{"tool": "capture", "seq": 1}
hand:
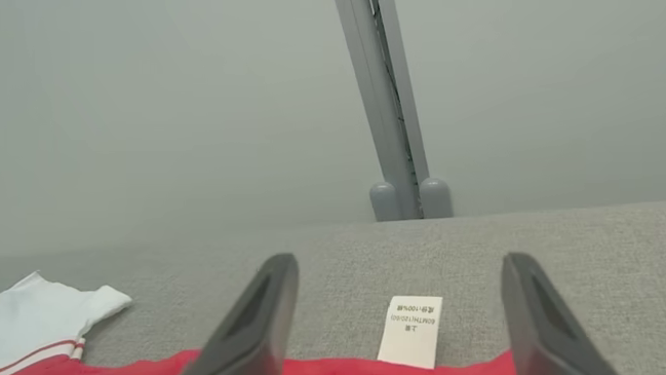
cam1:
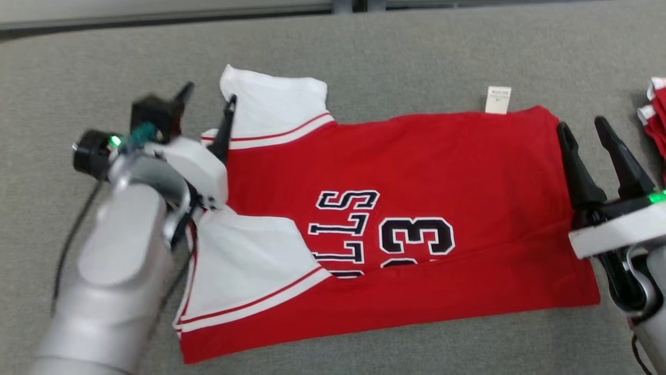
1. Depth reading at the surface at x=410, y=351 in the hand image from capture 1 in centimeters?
20.8
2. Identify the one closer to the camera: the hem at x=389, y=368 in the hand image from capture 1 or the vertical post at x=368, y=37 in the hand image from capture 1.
hem
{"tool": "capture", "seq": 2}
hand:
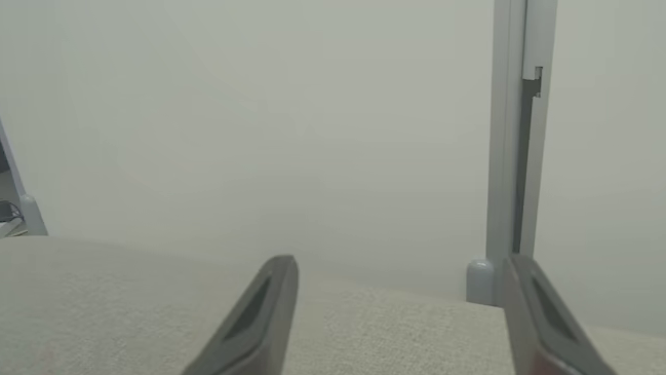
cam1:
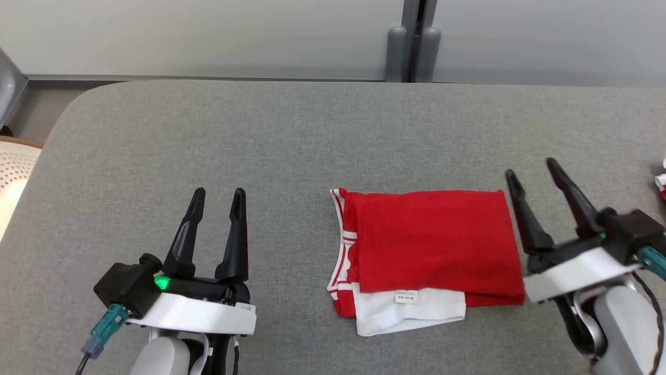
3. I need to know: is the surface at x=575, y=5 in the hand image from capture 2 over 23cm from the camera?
Yes.
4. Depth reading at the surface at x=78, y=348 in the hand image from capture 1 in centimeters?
29.9
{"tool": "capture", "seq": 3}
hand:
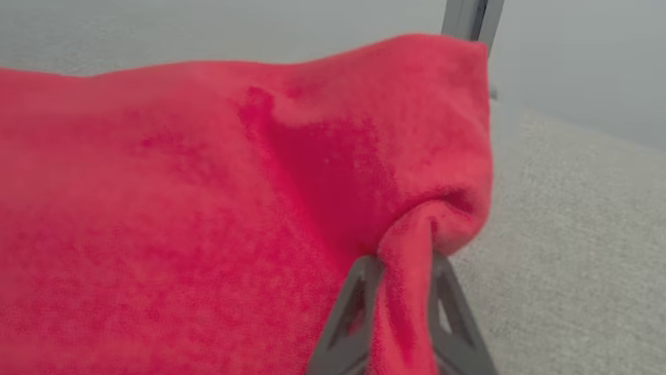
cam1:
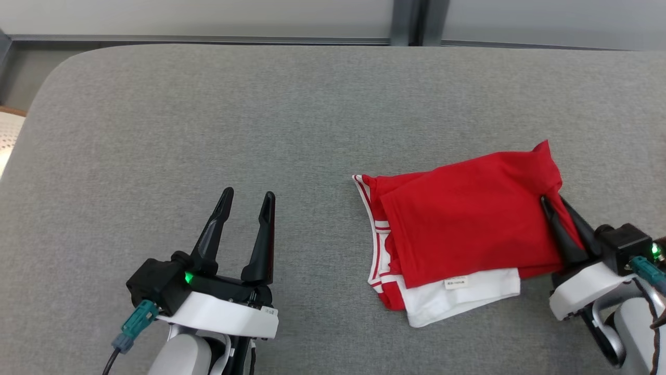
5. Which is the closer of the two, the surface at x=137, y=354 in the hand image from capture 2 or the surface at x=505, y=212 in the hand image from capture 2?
surface at x=137, y=354 in the hand image from capture 2
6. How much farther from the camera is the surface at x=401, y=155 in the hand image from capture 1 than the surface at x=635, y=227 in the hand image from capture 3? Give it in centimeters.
45.9
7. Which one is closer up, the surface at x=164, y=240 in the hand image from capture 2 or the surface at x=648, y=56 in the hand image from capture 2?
surface at x=648, y=56 in the hand image from capture 2
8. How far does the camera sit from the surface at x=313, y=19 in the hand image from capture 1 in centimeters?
61.3
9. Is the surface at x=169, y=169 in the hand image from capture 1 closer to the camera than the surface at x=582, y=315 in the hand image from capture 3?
No.
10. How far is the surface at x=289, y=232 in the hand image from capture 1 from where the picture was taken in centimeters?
39.5
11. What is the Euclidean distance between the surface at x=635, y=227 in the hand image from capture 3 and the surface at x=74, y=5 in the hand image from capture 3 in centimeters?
37.6
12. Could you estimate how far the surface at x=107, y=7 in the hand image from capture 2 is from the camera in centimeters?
85.6
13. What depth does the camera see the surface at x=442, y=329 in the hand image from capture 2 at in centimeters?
34.6
